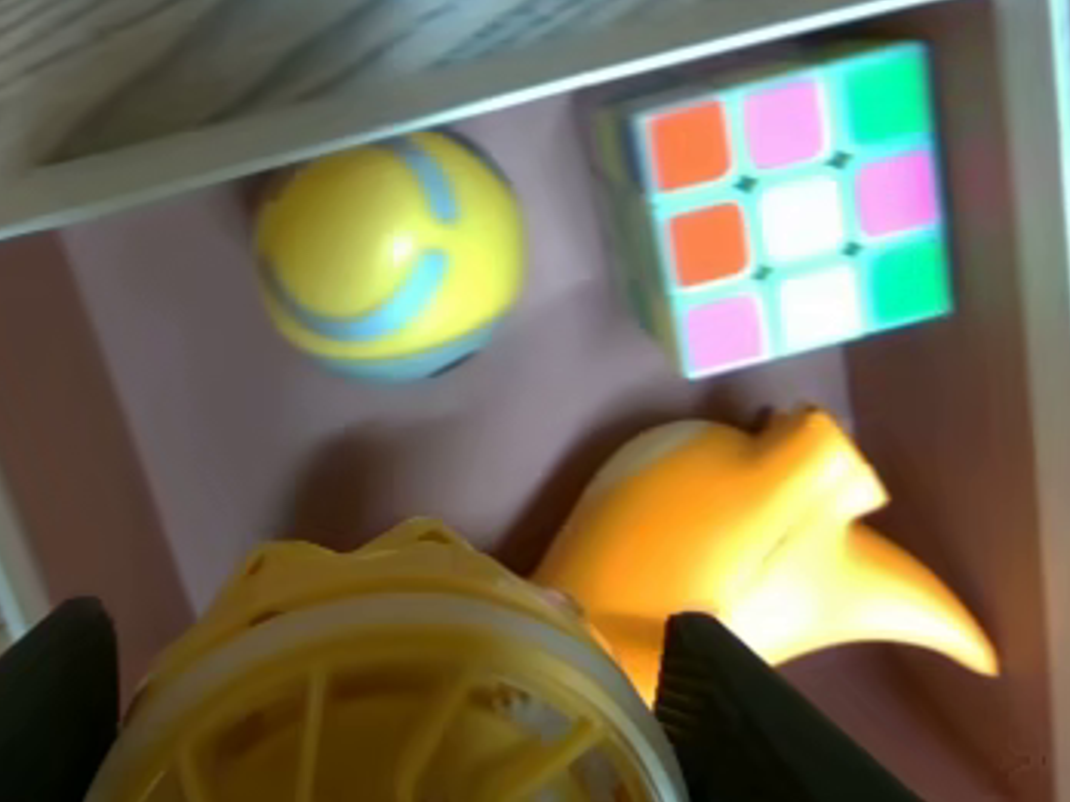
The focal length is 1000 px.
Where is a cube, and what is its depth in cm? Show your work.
Pixel: (767, 170)
Endpoints: (751, 78), (816, 344)
Apparent size = √((816 - 751)² + (344 - 78)²) = 274 px
Physical size ≈ 5.6 cm
Depth = focal length × physical size / apparent size = 1000 × 5.6 / 274 = 20.4 cm
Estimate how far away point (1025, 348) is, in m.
0.18
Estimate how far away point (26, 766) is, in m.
0.07
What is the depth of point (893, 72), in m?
0.19
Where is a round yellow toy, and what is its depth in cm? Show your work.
Pixel: (388, 225)
Endpoints: (266, 293), (522, 229)
Apparent size = √((522 - 266)² + (293 - 229)²) = 264 px
Physical size ≈ 5.4 cm
Depth = focal length × physical size / apparent size = 1000 × 5.4 / 264 = 20.5 cm
